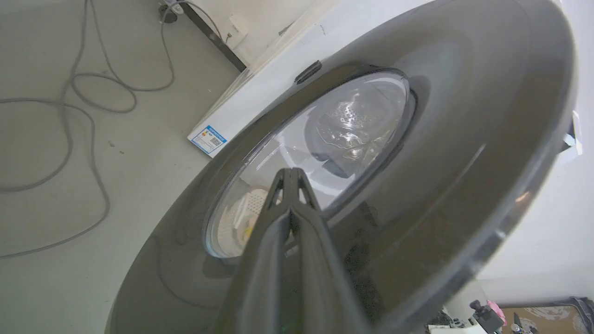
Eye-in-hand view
viewer distance to pixel (x=73, y=251) (cm) ... 43.8
Euclidean pixel (x=73, y=251)–pixel (x=131, y=213) (cm) ... 12.8
camera depth of pixel (x=158, y=166) (cm) ... 62.5
depth order pixel (x=143, y=30) vs pixel (x=71, y=256) - farther ... pixel (x=143, y=30)
